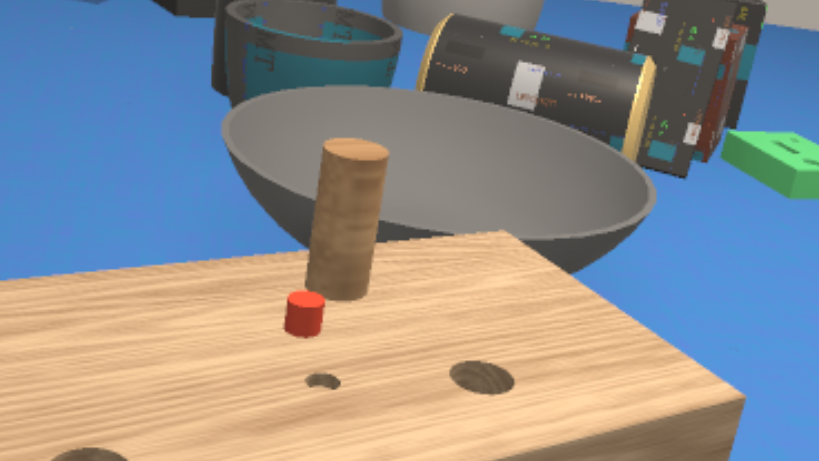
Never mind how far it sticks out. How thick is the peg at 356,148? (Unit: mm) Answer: Roughly 17 millimeters
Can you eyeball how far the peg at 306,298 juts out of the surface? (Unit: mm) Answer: Roughly 8 millimeters
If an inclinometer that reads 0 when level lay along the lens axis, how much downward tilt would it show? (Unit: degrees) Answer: Roughly 22°
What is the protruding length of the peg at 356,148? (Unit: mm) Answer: Roughly 40 millimeters
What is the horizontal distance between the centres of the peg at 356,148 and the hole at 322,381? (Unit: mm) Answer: Roughly 50 millimeters
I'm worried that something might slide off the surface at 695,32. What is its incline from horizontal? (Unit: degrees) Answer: Roughly 60°
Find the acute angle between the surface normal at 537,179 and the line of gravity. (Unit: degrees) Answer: Roughly 47°
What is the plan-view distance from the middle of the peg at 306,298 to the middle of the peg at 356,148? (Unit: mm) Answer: Roughly 27 millimeters
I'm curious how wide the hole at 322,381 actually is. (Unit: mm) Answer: Roughly 8 millimeters
